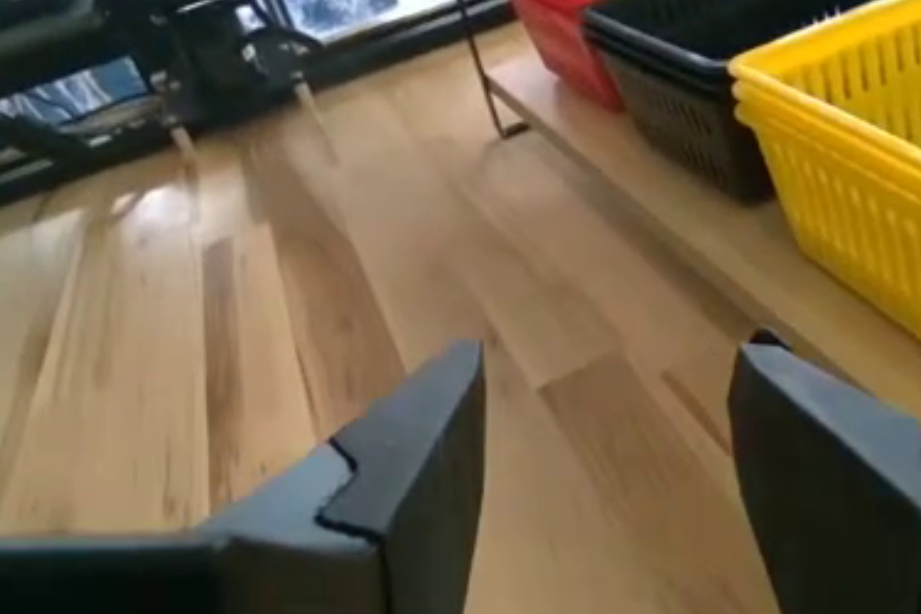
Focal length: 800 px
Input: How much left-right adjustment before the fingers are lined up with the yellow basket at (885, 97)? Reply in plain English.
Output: Seen from the wrist camera, the yellow basket is offset from the fingertips by 4.1 in right.
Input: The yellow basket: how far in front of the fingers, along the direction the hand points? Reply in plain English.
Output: The forward distance from the fingertips along the approach axis to the yellow basket is 6.7 in.
